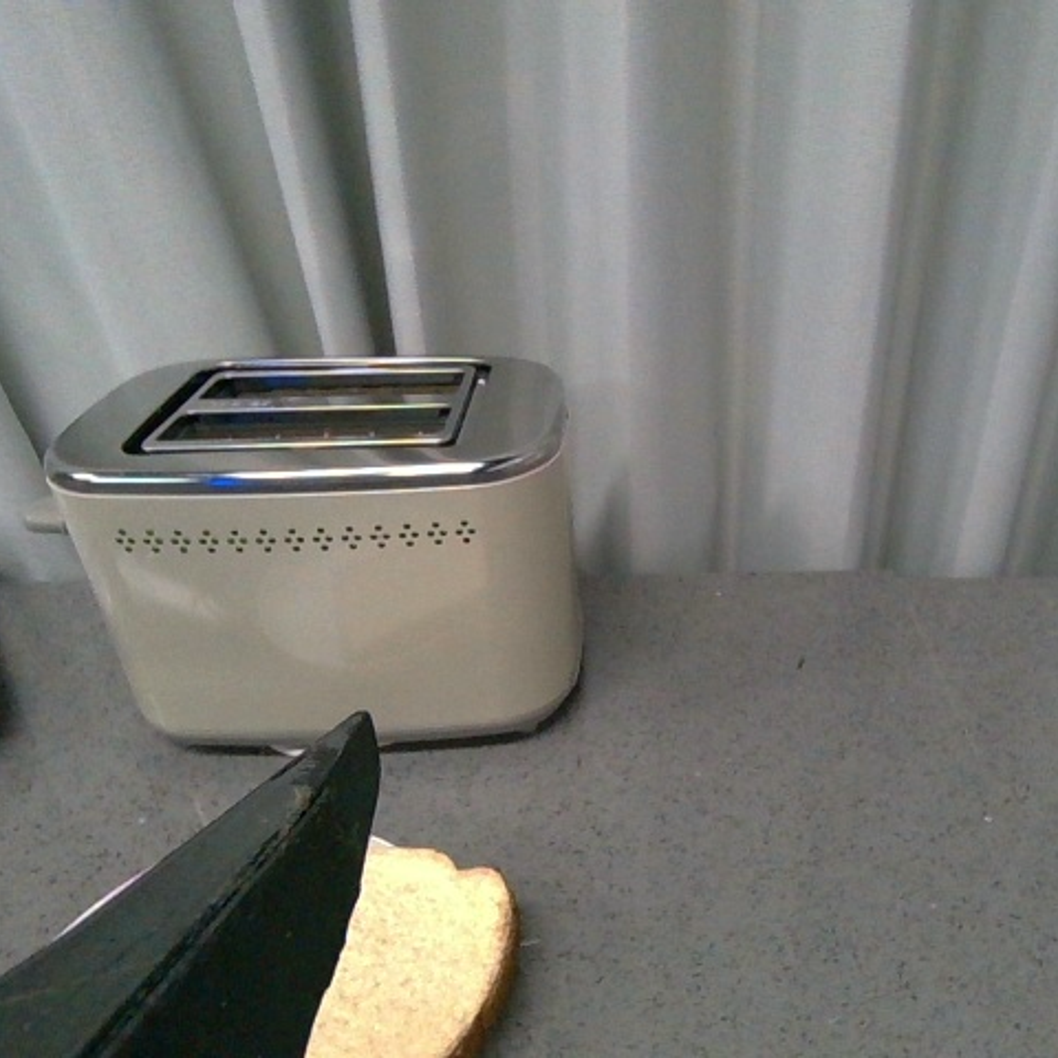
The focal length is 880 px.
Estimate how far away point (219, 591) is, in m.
0.425
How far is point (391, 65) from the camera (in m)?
0.494
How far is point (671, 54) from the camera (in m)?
0.497
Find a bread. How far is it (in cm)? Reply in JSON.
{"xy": [417, 959], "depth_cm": 35.0}
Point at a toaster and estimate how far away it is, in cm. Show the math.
Location: (316, 552)
Endpoints: (79, 556), (571, 547)
Size in the image = √((571 − 79)² + (556 − 547)²) = 492 px
Physical size ≈ 23.7 cm
Distance from the camera = focal length × physical size / size in the image = 880 × 23.7 / 492 = 42.4 cm
